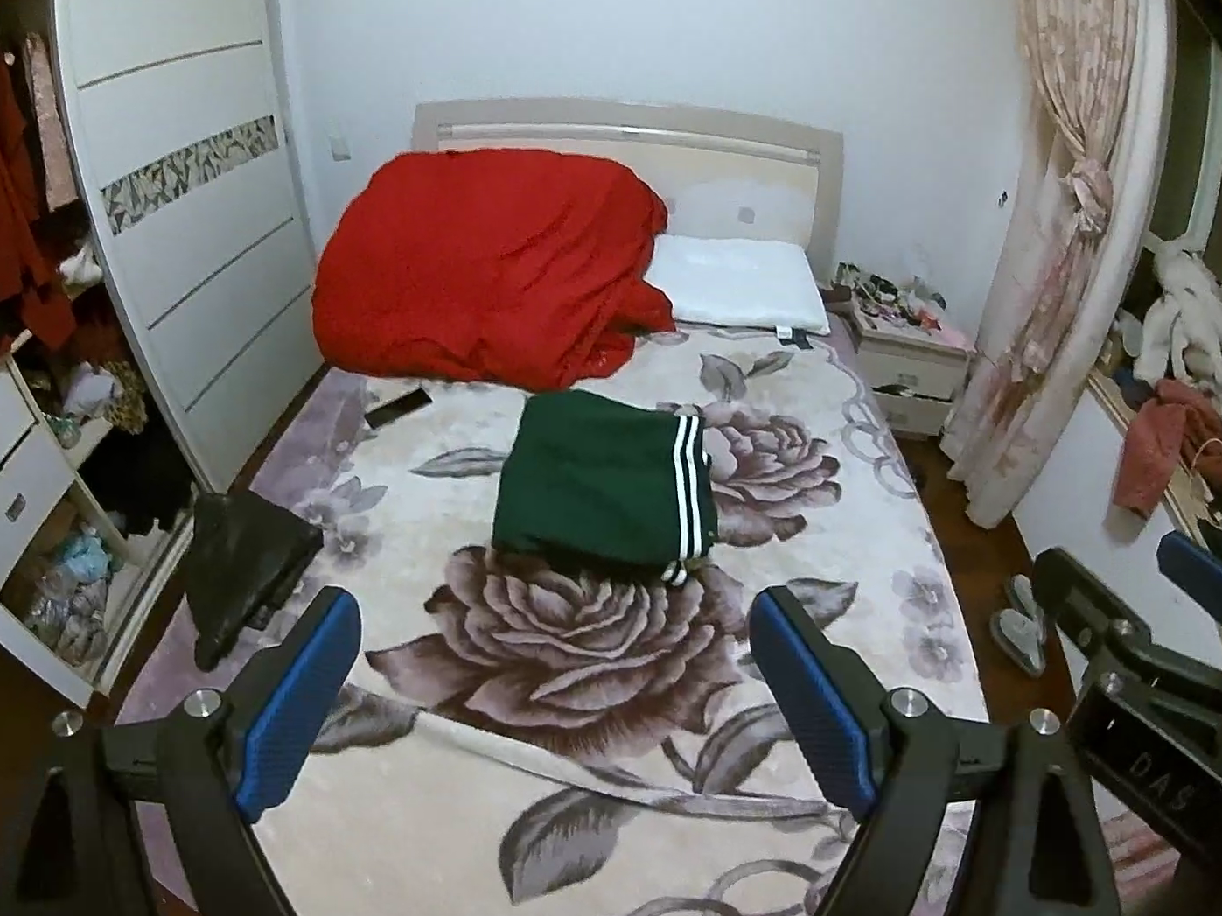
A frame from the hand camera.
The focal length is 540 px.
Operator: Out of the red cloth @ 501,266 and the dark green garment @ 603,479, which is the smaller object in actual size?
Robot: The dark green garment.
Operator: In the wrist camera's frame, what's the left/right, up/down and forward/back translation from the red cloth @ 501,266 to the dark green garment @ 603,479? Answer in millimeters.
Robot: 180 mm right, 427 mm down, 372 mm back.
